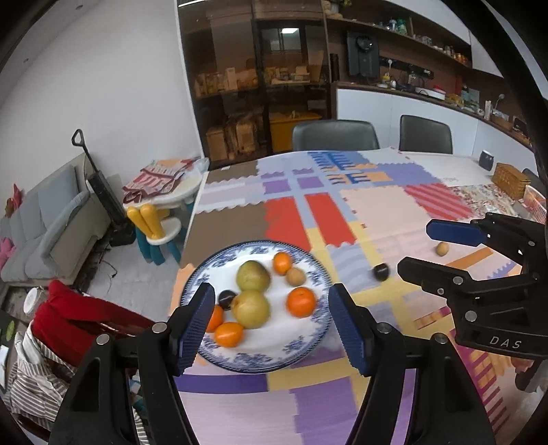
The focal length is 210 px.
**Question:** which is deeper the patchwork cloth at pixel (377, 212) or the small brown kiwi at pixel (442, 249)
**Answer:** patchwork cloth

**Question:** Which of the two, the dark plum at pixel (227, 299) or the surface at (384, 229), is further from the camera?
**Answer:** surface at (384, 229)

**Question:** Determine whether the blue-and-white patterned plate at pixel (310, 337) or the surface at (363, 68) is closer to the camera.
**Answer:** blue-and-white patterned plate at pixel (310, 337)

